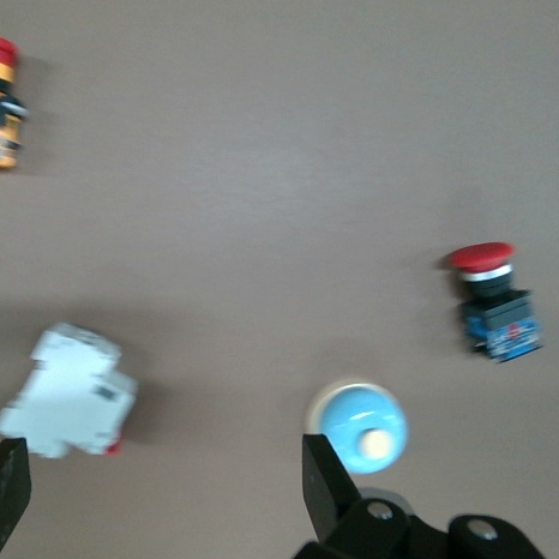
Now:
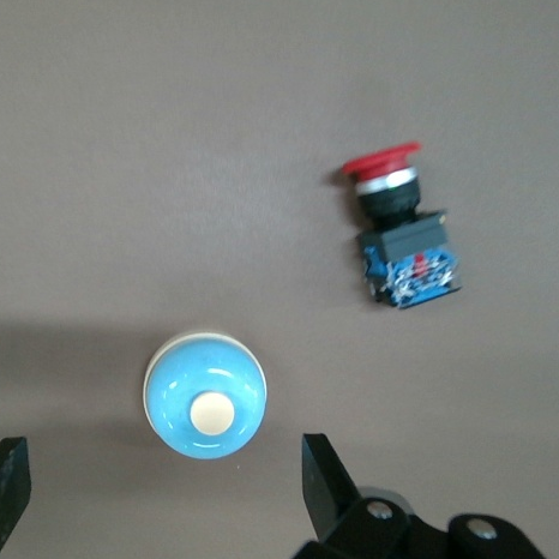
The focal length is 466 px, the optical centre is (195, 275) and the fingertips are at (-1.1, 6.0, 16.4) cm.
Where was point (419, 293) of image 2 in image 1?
[512, 350]
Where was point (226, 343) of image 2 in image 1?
[371, 391]
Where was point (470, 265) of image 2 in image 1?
[551, 330]
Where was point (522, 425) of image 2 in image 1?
out of view
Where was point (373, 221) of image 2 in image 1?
[474, 297]
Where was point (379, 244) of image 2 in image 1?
[482, 317]
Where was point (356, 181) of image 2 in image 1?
[463, 271]
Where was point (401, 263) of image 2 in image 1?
[499, 331]
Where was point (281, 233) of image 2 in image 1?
[402, 304]
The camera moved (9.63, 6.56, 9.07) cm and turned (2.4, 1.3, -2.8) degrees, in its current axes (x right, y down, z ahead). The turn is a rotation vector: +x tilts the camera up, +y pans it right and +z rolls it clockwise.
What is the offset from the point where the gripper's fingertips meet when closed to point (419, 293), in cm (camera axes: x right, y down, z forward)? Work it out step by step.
Match in image 1: (512, 350)
Lens distortion: small
With the camera's turn undone = (512, 350) rotated by (-2.4, -1.3, 2.8) degrees = (495, 384)
Parallax in y = 384 - 293 = 91 px
Pixels from centre = 384 - 275 = 109 px
Depth = (focal length * move down - pixels from centre * move ahead) / parallax = (466 * 6.56 - 109 * 9.07) / 91 = (3056.96 - 988.63) / 91 = 2068.33 / 91 = 22.7 cm
Right of the camera = (x - centre x) * depth / focal length = (419 - 195) * 22.7 / 466 = 10.9 cm
Down from the camera = (y - centre y) * depth / focal length = (293 - 275) * 22.7 / 466 = 0.9 cm
From the fingertips = (right, down, depth) - fingertips = (10.9, 0.9, 22.7) - (-1.1, 6.0, 16.4) = (12.0, -5.1, 6.3) cm
Would closing now pinch that exact spot? no
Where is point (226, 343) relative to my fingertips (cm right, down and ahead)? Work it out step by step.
Match in image 1: (371, 391)
Lens distortion: small
With the camera's turn undone = (371, 391) rotated by (-2.4, -1.3, 2.8) degrees = (355, 419)
Parallax in x = 355 - 226 = 129 px
Pixels from centre = 355 - 195 = 160 px
Depth = (focal length * move right - pixels from centre * move ahead) / parallax = (466 * 9.63 - 160 * 9.07) / 129 = (4487.58 - 1451.2) / 129 = 3036.38 / 129 = 23.5 cm
Right of the camera = (x - centre x) * depth / focal length = (226 - 195) * 23.5 / 466 = 1.6 cm
Down from the camera = (y - centre y) * depth / focal length = (343 - 275) * 23.5 / 466 = 3.4 cm
From the fingertips = (right, down, depth) - fingertips = (1.6, 3.4, 23.5) - (-1.1, 6.0, 16.4) = (2.7, -2.6, 7.1) cm
Would closing now pinch that exact spot? no
